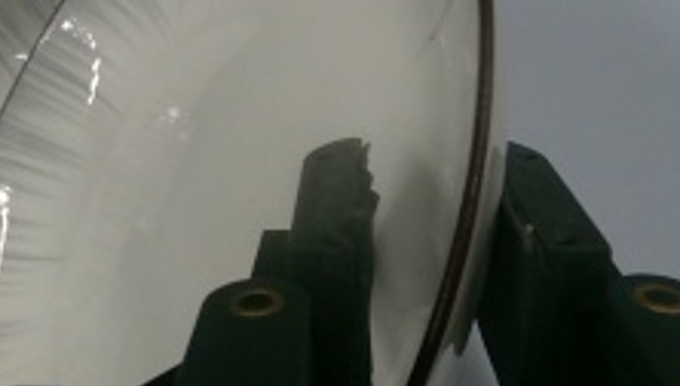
[request] what's the real distance point x=479, y=372 to point x=574, y=366
Use cm. Roughly is fine. Tell me briefly.
[reply] The distance of point x=479, y=372 from point x=574, y=366 is about 10cm.
[request] Which is further off, point x=479, y=372 or point x=577, y=372? Use a full sentence.
[reply] Of point x=479, y=372 and point x=577, y=372, the more remote from the camera is point x=479, y=372.
[request] Please report the distance between the lens and point x=604, y=194. Use cm. Roughly is fine. Tell me briefly.
[reply] The camera sees point x=604, y=194 at a depth of 18cm.
[request] Tell me the distance from the camera to point x=678, y=1. Use cm. Roughly is fine. Tell me briefly.
[reply] In camera coordinates, point x=678, y=1 has a depth of 19cm.
